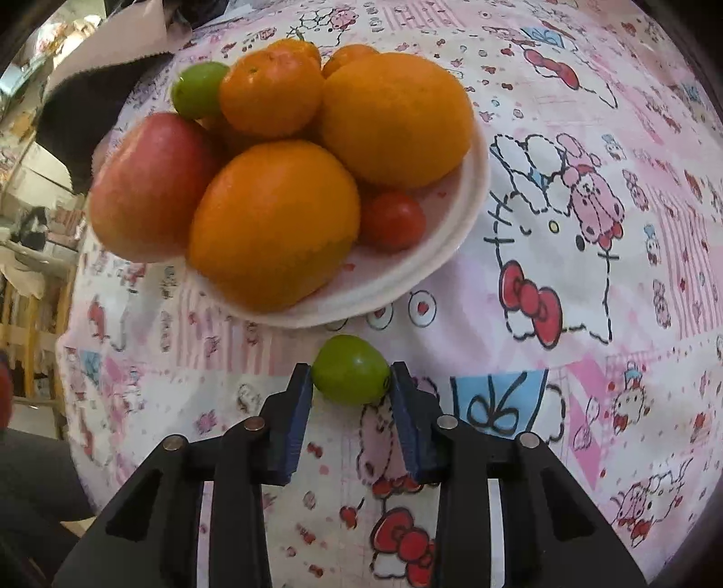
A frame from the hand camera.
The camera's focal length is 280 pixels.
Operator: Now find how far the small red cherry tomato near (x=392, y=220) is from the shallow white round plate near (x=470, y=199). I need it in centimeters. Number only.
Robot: 4.0
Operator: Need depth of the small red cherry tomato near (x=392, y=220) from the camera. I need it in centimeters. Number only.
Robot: 12.1
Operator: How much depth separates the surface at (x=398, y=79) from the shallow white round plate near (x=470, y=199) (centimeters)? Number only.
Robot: 3.0
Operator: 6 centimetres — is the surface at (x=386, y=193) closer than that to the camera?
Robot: Nope
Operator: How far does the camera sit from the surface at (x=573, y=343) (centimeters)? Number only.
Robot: 10.5
